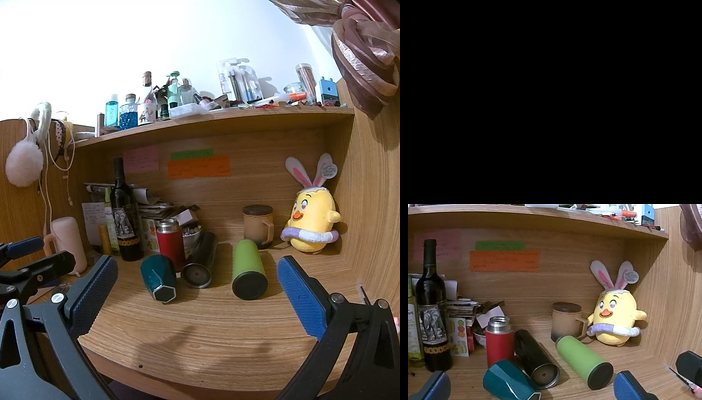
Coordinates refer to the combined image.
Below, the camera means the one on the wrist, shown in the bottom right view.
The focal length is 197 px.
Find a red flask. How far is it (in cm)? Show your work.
Position in the image: (500, 340)
Edge pixels: (485, 342), (514, 339)
Apparent span = sqrt((514 - 485)**2 + (342 - 339)**2) = 29 px
Actual span ~ 5.9 cm
Depth = focal length * actual span / apparent span = 197 * 5.9 / 29 = 40.1 cm
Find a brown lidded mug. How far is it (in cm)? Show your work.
Position in the image: (566, 321)
Edge pixels: (551, 321), (587, 323)
Apparent span = sqrt((587 - 551)**2 + (323 - 321)**2) = 36 px
Actual span ~ 10.7 cm
Depth = focal length * actual span / apparent span = 197 * 10.7 / 36 = 58.6 cm
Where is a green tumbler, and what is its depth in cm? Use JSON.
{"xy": [584, 362], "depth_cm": 39.3}
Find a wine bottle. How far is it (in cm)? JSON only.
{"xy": [433, 315], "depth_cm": 37.1}
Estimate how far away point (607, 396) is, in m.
0.362
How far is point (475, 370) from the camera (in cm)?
43.8
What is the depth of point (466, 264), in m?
0.543
